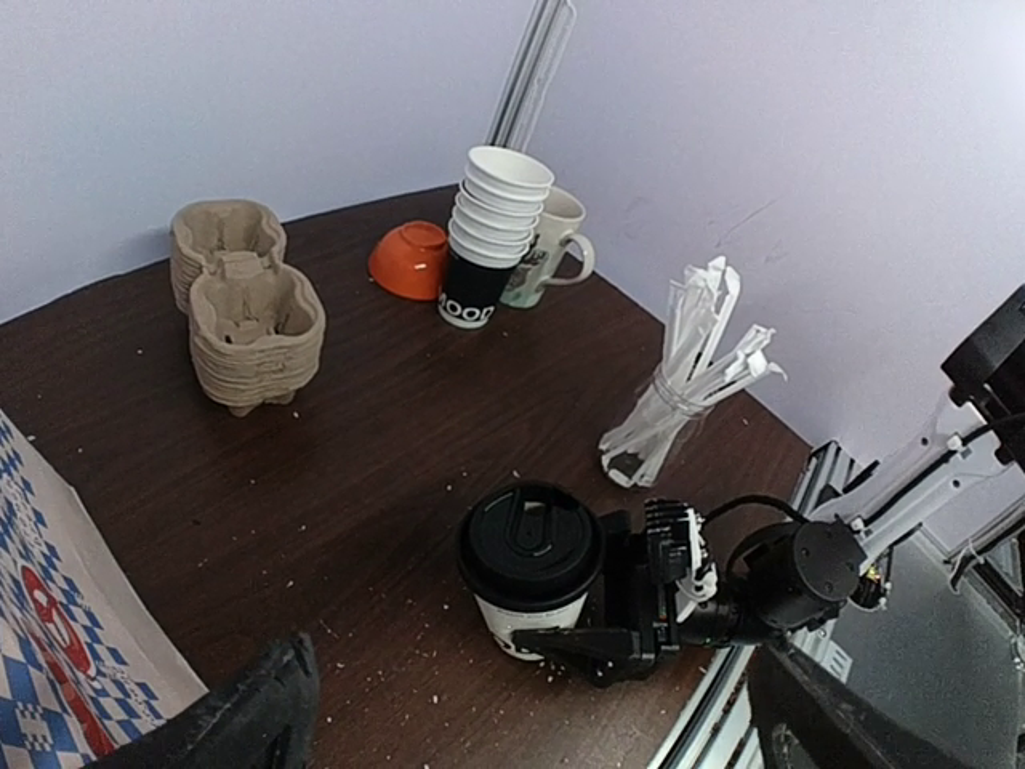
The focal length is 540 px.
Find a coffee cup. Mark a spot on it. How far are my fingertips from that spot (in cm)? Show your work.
Where the fingertips would meet: pixel (532, 675), depth ≈ 9.3 cm
Coffee cup: pixel (532, 543), depth ≈ 29.6 cm
Forward = object depth − fingertip depth = 29.6 − 9.3 = 20.3 cm
Right of the fingertips ≈ 0.2 cm
Down from the fingertips ≈ 2.8 cm
Total distance = √(forward² + right² + down²) = √(20.3² + 0.2² + 2.8²) = 20.5 cm
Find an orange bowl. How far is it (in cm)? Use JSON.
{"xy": [410, 255], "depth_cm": 59.2}
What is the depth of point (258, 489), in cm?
38.9
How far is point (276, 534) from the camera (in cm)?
37.0
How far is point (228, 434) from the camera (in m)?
0.41
